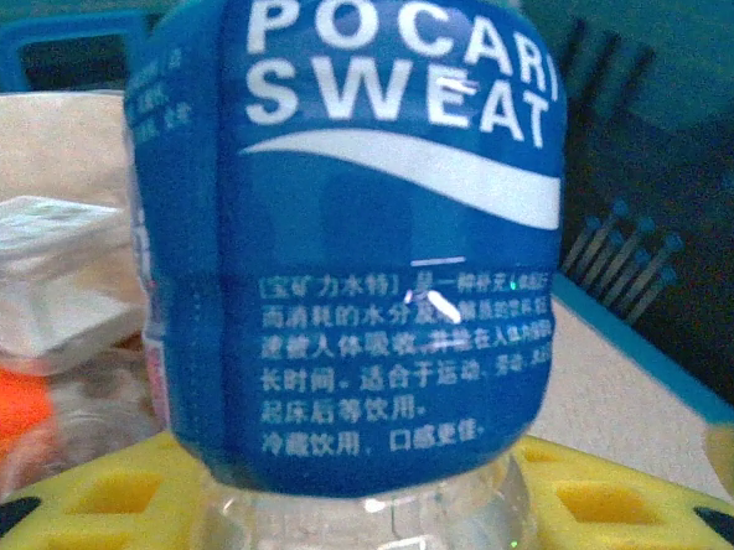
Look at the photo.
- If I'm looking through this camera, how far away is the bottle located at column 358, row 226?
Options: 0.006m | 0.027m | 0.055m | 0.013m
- 0.055m
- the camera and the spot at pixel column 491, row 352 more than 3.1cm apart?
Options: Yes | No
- Yes
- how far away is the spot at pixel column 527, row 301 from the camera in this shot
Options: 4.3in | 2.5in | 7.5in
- 2.5in
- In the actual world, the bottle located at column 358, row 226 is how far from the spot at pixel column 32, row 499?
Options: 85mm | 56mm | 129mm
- 56mm
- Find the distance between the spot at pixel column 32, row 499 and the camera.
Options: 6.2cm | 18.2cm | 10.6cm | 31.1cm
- 6.2cm
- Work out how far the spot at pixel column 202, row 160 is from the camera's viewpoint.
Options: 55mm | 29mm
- 55mm
